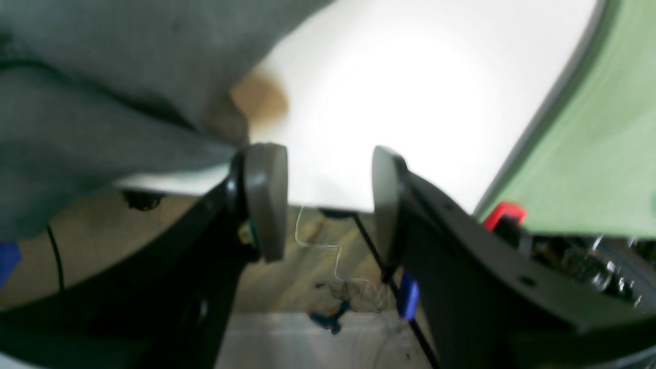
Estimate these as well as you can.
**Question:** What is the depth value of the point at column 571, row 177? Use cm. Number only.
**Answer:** 21.3

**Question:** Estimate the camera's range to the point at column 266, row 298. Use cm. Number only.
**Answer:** 124.7

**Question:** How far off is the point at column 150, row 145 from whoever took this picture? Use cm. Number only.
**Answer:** 12.4

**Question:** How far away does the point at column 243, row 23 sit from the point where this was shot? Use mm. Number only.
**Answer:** 111

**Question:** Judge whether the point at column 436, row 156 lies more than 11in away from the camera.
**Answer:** nope

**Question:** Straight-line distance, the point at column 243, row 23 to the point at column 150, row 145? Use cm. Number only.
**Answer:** 6.6

